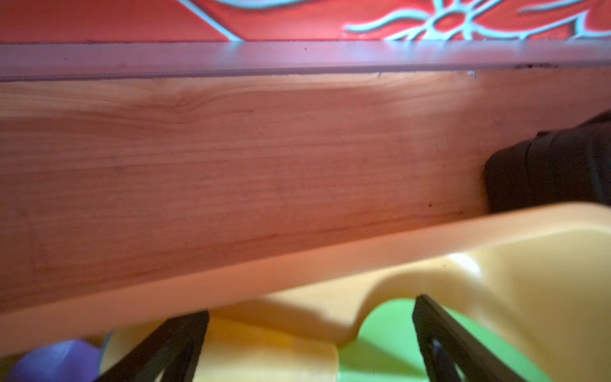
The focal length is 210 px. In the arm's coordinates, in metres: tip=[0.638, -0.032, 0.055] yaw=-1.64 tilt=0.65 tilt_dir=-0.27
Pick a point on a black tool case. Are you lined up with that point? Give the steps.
Black tool case: pixel (557, 167)
Going straight down, the gripper lands at: (303, 292)
Gap right in the image ≈ 0.121 m
Gap up in the image ≈ 0.059 m
Image right, in the arm's axes = (cos(yaw), sin(yaw)) = (cos(-1.64), sin(-1.64)) = (-0.069, -0.998)
Image up, in the arm's axes = (-sin(yaw), cos(yaw)) = (0.998, -0.069)
Move = gap right × image right + gap up × image up = 0.121 × (-0.069, -0.998) + 0.059 × (0.998, -0.069) = (0.051, -0.125) m
Target = tip + move = (0.638, -0.032) + (0.051, -0.125) = (0.689, -0.157) m
Distance to move = √(0.051² + (-0.125)²) = 0.135 m
Lined up (within 0.02 m)? 0.135 ≥ 0.02, so no
